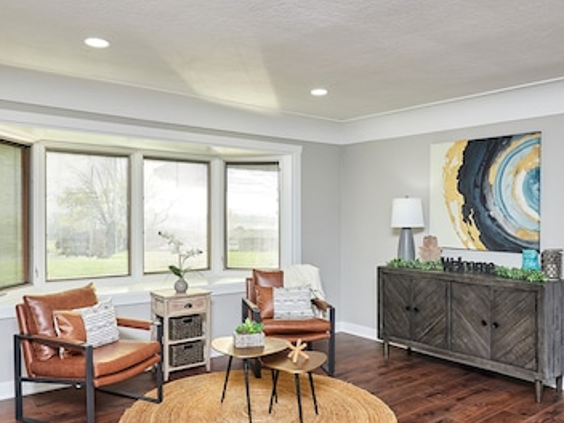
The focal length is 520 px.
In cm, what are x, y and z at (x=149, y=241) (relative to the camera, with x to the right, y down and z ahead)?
(-139, 31, 537)

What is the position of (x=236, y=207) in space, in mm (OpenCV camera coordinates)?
(-537, -51, 5963)

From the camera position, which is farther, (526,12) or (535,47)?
(535,47)

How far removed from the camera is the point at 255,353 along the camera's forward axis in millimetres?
3611

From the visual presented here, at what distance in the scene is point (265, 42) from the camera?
321 centimetres

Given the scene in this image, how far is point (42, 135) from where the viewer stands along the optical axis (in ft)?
14.9

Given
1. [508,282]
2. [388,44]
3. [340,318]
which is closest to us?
[388,44]

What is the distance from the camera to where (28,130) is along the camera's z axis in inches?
172

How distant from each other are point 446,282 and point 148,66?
3154mm

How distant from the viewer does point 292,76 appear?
403 centimetres

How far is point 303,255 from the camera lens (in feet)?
19.5

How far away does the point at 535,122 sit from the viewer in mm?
4557

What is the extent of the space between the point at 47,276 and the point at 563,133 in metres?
4.69

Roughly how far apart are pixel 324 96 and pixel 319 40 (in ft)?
5.22

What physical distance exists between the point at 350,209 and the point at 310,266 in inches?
42.8

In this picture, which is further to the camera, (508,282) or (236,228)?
(236,228)

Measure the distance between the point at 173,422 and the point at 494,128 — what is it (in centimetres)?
373

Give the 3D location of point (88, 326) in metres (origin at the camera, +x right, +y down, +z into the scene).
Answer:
(-1.40, 0.83, 3.71)

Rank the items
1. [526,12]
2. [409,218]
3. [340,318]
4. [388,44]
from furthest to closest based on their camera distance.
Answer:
[340,318] → [409,218] → [388,44] → [526,12]

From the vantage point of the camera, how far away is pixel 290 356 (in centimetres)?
364

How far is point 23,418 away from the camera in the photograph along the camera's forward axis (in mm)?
3492

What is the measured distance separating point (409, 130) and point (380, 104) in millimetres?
580

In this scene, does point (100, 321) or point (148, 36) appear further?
point (100, 321)
